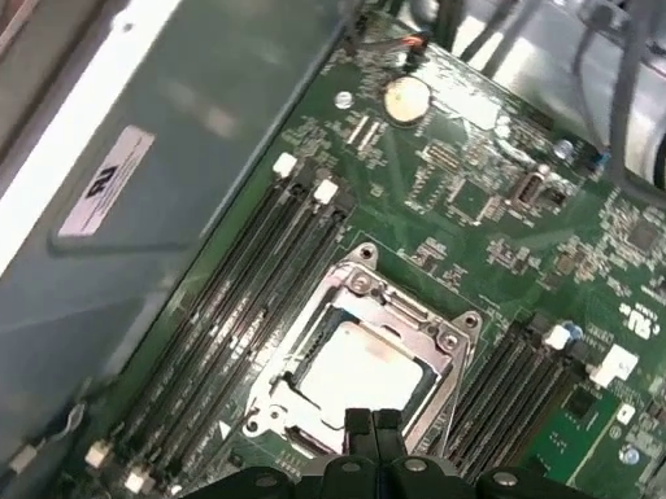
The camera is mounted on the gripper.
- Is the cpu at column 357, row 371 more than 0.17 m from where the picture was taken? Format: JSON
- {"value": true}
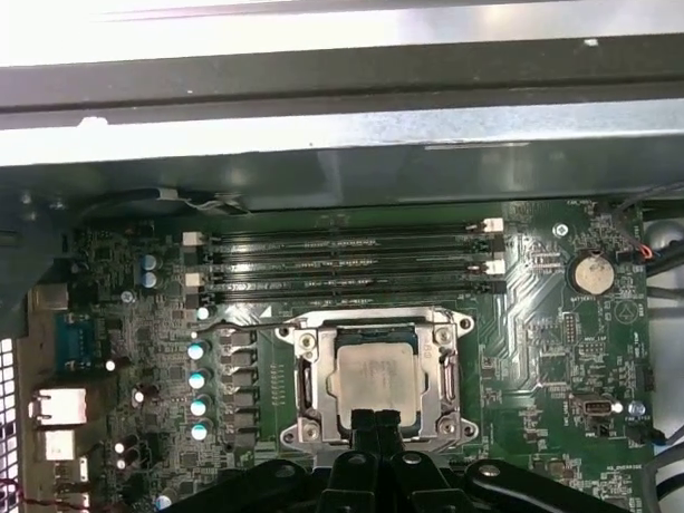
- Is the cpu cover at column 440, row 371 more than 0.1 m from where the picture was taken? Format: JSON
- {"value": true}
